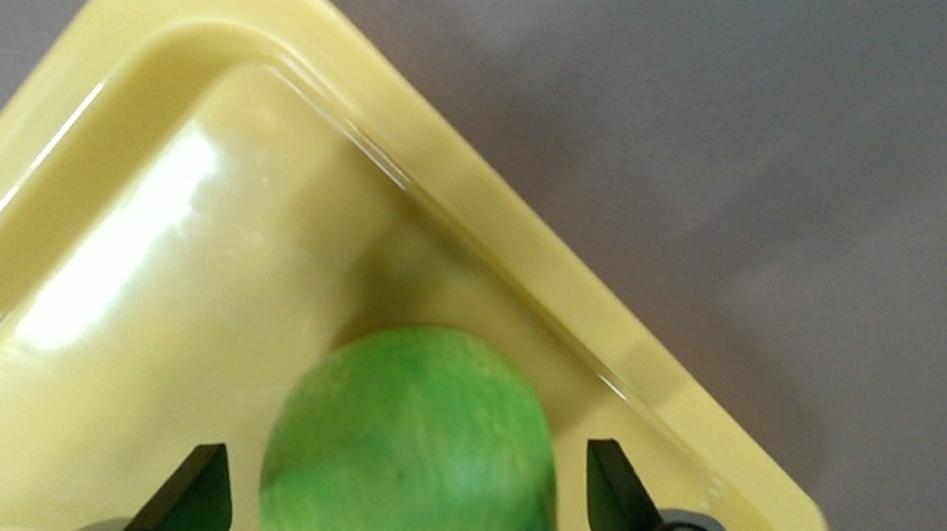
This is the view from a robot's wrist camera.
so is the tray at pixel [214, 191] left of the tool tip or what Yes
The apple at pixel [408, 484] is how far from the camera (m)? 0.128 m or so.
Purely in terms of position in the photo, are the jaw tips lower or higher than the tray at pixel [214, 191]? In the photo, the jaw tips appear lower than the tray at pixel [214, 191].
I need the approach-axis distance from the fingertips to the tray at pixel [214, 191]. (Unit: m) That'd be 0.006 m.
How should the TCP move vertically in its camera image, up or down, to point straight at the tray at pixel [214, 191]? Up in the wrist-cam view.
